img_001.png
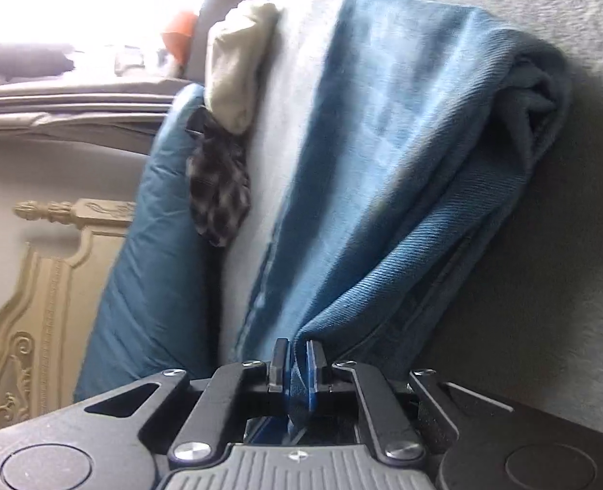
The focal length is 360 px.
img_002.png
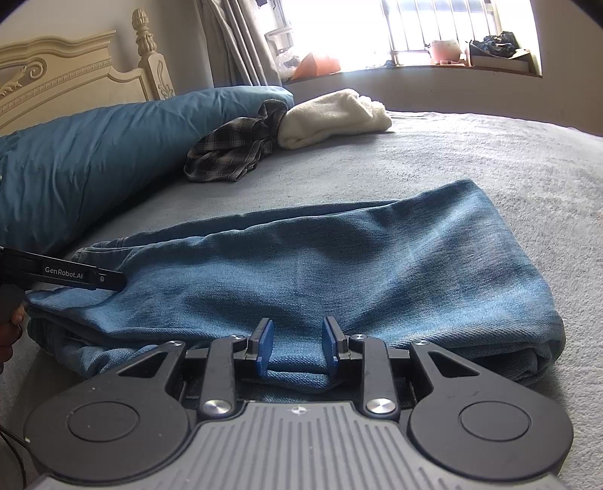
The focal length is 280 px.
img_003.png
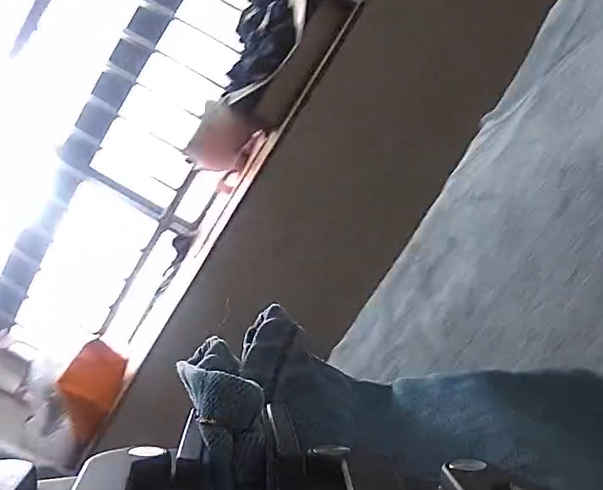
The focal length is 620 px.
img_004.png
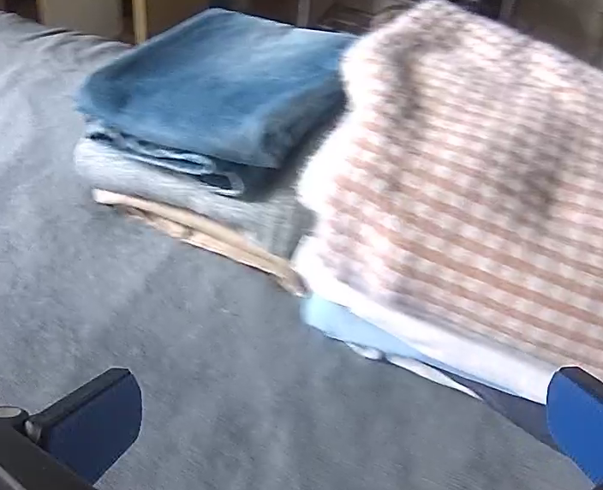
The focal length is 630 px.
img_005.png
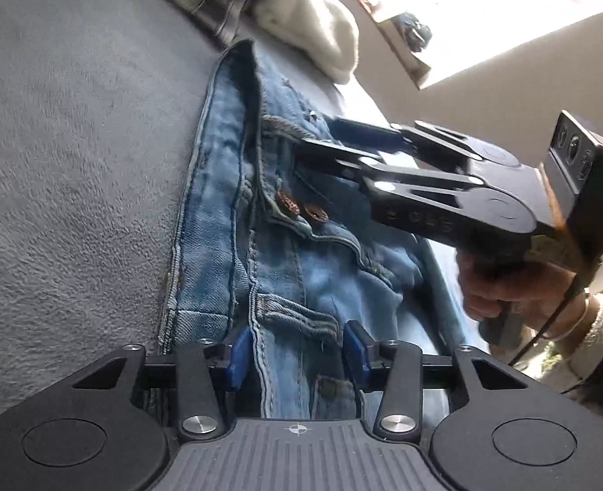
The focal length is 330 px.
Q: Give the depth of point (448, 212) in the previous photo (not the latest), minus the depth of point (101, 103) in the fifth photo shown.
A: 20.7 cm
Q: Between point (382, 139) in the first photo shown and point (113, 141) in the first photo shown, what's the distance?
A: Roughly 157.8 cm
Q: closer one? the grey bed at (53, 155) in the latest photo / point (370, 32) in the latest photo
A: The grey bed at (53, 155) in the latest photo
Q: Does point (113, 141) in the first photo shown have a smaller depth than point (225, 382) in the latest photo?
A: No
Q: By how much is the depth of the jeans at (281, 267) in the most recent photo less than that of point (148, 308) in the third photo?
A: 190.2 cm
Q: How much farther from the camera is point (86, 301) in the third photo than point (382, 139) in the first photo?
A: 197.3 cm
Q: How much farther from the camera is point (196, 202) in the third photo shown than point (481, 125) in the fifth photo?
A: 54.4 cm
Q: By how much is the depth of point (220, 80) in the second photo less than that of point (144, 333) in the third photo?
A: 50.2 cm
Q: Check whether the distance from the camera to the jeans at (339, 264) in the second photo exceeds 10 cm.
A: Yes
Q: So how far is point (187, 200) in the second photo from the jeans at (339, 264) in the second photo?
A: Roughly 34.3 cm
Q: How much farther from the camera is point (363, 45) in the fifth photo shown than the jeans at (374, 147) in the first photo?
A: 107.4 cm
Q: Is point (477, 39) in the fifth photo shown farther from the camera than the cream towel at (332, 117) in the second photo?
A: Yes
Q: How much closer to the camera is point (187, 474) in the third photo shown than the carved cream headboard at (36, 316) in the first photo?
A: 94.1 cm
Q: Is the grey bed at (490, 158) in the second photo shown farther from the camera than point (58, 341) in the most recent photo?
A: Yes
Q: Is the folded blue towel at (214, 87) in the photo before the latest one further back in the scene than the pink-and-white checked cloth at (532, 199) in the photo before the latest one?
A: Yes
